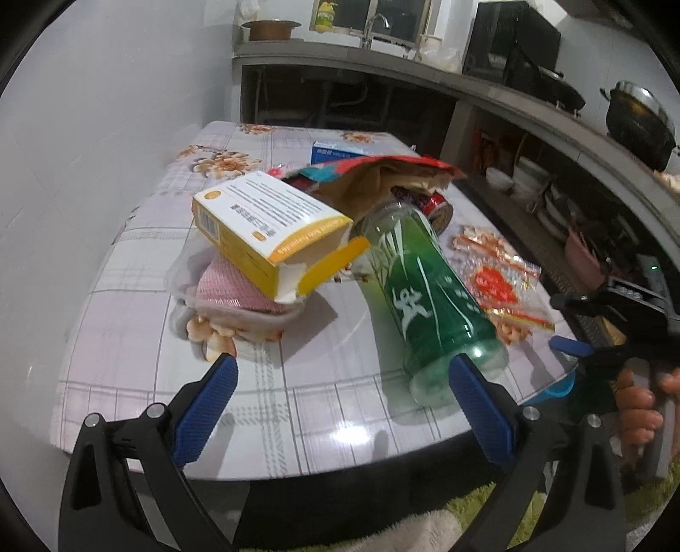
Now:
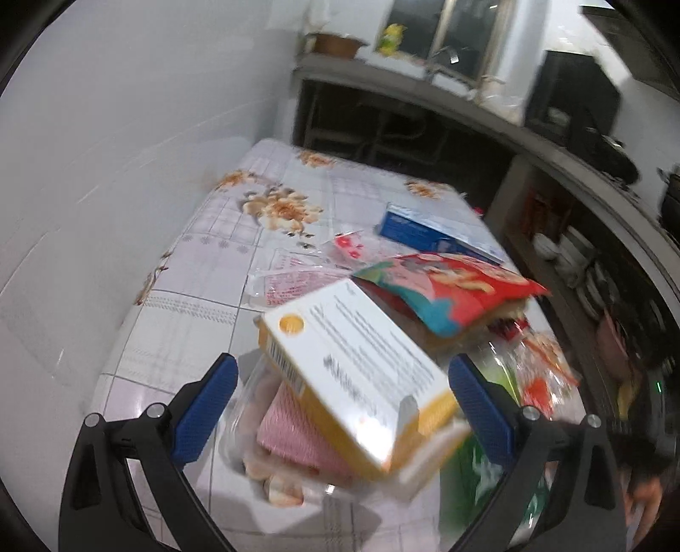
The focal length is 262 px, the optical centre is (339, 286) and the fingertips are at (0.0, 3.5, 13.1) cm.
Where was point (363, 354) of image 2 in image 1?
[262, 201]
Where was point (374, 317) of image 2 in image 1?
[275, 184]
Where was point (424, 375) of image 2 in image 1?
[311, 208]
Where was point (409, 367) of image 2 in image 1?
[298, 204]
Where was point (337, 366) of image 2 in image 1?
[240, 208]
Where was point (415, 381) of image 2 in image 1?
[302, 211]
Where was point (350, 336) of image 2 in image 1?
[254, 194]
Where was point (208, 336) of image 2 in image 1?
[166, 249]
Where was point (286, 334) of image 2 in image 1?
[207, 199]
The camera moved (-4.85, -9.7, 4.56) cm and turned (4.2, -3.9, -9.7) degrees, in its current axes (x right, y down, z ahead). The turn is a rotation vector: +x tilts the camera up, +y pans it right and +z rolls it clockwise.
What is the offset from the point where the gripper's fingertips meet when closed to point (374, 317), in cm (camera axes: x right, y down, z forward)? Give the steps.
Match in image 1: (275, 184)
Lens distortion: too large to triangulate
Depth ≈ 16.7 cm
Right of the camera = (x - centre x) × depth / focal length = (374 - 339) × 16.7 / 262 = 2.2 cm
Down from the camera = (y - centre y) × depth / focal length = (317 - 286) × 16.7 / 262 = 2.0 cm
From the fingertips = (right, down, depth) - fingertips = (2.2, 2.0, 16.7) - (0.0, 3.5, 13.1) = (2.2, -1.5, 3.6) cm
Would closing now pinch that exact spot? no
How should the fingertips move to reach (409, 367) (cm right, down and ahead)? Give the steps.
Match in image 1: (298, 204)
Lens distortion: small
With the camera's turn undone = (298, 204) rotated by (-4.2, 3.9, 9.7) degrees = (329, 221)
Shift in y = 221 - 367 = -146 px
Pixels from centre = 221 - 286 = -65 px
Depth = (focal length × move down - pixels from centre × move ahead) / shift = (262 × (-9.7) - (-65) × 4.56) / (-146) = (-2541.4 - (-296.4)) / (-146) = -2245 / (-146) = 15.4 cm
Right of the camera ≈ 4.3 cm
Down from the camera ≈ 5.1 cm
From the fingertips = (right, down, depth) - fingertips = (4.3, 5.1, 15.4) - (0.0, 3.5, 13.1) = (4.3, 1.6, 2.3) cm
Would closing now pinch that exact spot? no
